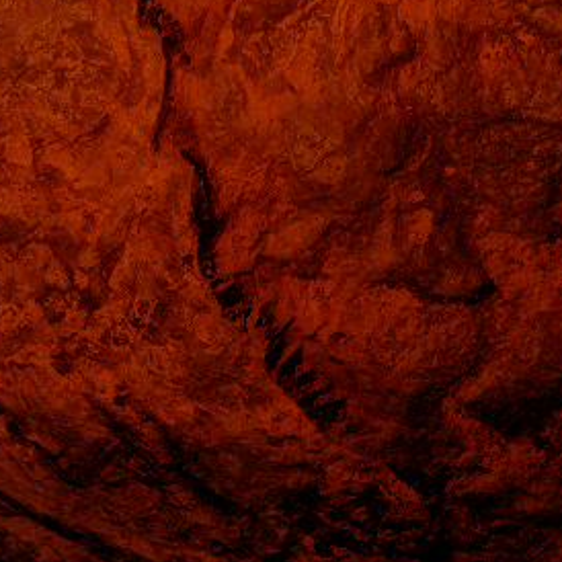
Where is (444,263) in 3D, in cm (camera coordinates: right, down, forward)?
(31, -3, 126)

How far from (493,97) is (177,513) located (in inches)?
43.4

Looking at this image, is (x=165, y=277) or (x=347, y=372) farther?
(x=165, y=277)

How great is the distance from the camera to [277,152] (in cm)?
133

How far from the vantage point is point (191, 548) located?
4.93 feet

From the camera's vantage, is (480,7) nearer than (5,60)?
Yes

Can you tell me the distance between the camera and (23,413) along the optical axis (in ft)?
5.37

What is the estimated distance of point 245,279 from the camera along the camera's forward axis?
130 centimetres

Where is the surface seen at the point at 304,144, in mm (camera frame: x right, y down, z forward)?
(50, -247, 1319)

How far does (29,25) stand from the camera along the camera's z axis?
164 cm

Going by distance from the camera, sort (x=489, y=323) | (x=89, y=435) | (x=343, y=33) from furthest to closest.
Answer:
(x=89, y=435) > (x=343, y=33) > (x=489, y=323)

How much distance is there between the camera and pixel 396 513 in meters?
1.28

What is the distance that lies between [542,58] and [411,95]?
0.80 ft

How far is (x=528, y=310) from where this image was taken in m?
1.24

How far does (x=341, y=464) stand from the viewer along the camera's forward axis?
1.28m

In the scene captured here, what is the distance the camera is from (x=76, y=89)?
5.14 feet

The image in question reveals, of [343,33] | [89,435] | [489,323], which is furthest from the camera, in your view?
[89,435]

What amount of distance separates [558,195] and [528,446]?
1.57 feet

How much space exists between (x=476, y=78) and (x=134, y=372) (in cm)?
90

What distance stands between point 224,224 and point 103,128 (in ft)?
1.30

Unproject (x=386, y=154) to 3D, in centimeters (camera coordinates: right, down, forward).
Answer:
(21, -23, 130)

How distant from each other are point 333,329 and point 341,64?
0.50 meters

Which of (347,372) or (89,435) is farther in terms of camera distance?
(89,435)
